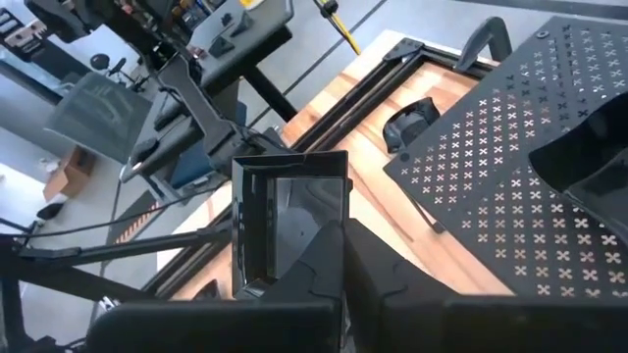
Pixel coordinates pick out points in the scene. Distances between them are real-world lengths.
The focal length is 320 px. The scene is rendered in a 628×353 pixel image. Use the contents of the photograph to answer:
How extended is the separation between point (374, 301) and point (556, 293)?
7.33 inches

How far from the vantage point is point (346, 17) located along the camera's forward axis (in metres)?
2.818

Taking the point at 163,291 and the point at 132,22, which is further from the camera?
the point at 163,291

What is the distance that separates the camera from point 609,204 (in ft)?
0.637

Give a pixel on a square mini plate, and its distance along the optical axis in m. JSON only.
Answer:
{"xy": [290, 225], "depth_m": 0.134}

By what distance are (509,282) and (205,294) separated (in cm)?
47.6

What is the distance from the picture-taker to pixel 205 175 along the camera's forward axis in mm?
1597

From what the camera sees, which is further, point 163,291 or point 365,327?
point 163,291

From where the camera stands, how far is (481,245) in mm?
228

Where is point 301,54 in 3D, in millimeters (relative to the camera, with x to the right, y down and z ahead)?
(-88, -1128, 2888)

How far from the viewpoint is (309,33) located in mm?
3050

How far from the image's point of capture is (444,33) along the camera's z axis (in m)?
1.909

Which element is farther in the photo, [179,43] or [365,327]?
[179,43]

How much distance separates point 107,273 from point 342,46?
109.57 inches

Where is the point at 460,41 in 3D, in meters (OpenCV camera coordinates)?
(0.847, -0.776, 1.790)

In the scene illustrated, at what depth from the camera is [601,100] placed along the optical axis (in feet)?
0.767

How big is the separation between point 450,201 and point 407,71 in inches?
15.33

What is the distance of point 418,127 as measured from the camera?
464 millimetres
